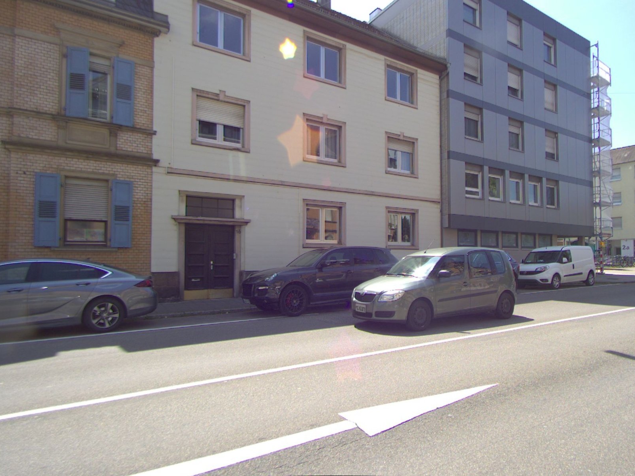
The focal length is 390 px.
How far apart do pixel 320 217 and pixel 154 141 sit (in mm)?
6064

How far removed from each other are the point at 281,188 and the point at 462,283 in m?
7.73

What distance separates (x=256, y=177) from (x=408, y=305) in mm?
7725

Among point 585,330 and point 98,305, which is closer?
point 585,330

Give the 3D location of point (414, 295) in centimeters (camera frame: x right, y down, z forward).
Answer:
(186, 107, 739)

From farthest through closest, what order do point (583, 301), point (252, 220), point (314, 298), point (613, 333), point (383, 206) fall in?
1. point (383, 206)
2. point (252, 220)
3. point (583, 301)
4. point (314, 298)
5. point (613, 333)

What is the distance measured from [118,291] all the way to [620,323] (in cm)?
996

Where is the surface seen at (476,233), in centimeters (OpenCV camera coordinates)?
(797, -20, 1921)

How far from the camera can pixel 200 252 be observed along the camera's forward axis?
12.7m

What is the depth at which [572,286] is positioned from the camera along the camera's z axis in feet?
50.7

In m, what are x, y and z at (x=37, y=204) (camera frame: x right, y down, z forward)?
(-7.12, -0.82, 10.38)

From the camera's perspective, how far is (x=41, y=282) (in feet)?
24.0

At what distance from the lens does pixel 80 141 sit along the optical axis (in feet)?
35.8

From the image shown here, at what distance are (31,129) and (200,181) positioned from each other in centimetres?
428

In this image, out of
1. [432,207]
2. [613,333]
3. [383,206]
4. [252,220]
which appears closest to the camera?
[613,333]

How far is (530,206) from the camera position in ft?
69.0

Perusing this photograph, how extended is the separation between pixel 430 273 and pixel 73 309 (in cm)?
693

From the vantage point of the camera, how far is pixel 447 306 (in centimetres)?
771

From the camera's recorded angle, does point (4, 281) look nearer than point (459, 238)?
Yes

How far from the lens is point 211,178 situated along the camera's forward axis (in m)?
12.6

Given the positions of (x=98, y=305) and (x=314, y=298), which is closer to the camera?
(x=98, y=305)

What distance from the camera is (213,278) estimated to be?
1291 centimetres

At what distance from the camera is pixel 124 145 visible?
11.4 meters
